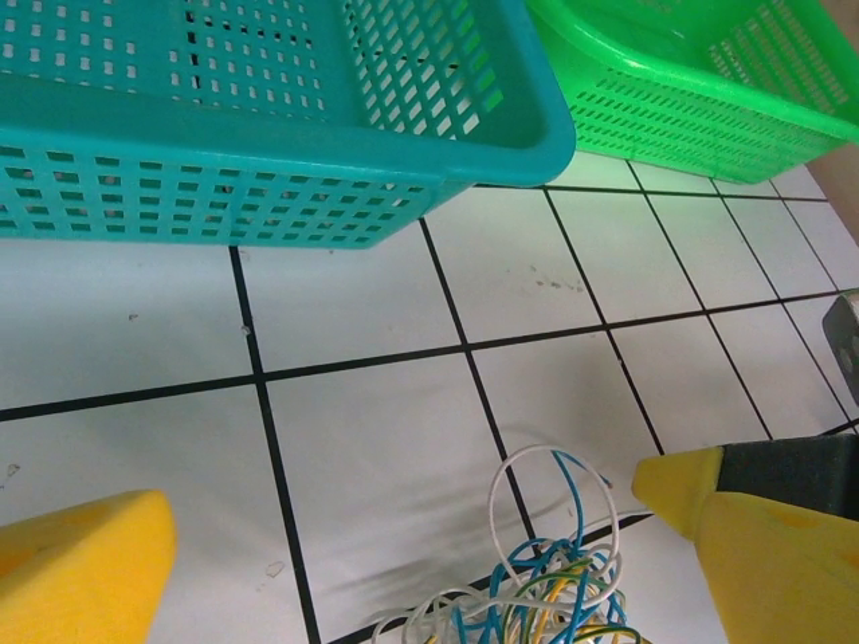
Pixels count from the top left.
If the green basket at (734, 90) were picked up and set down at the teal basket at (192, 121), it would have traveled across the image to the left.
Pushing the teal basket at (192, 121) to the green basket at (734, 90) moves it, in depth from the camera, farther
